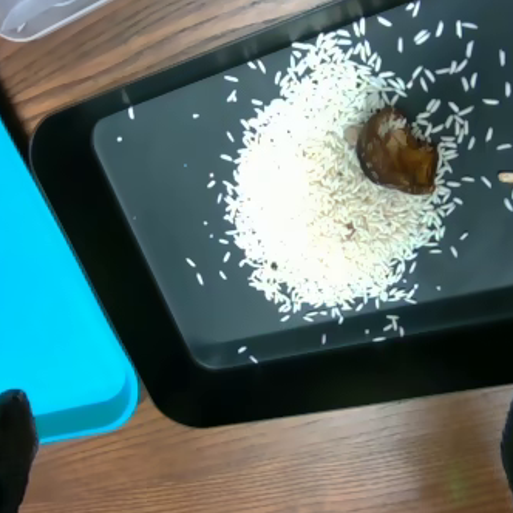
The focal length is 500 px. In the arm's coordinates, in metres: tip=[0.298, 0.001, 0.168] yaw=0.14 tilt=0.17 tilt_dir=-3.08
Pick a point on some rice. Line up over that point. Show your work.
Rice: pixel (315, 206)
Going straight down, the gripper lands at: (326, 170)
Error right in the picture ≈ -0.005 m
Error up in the picture ≈ -0.020 m
Picture right, in the arm's axes = (cos(yaw), sin(yaw)) = (cos(0.14), sin(0.14)) = (0.990, 0.140)
Picture up, in the arm's axes = (-sin(yaw), cos(yaw)) = (-0.140, 0.990)
Move = error right × picture right + error up × picture up = -0.005 × (0.990, 0.140) + (-0.020) × (-0.140, 0.990) = (-0.002, -0.021) m
New position = tip + move = (0.298, 0.001) + (-0.002, -0.021) = (0.296, -0.020) m
Distance to move = √((-0.002)² + (-0.021)²) = 0.021 m
Lined up already (within 0.02 m)? 0.021 ≥ 0.02, so no
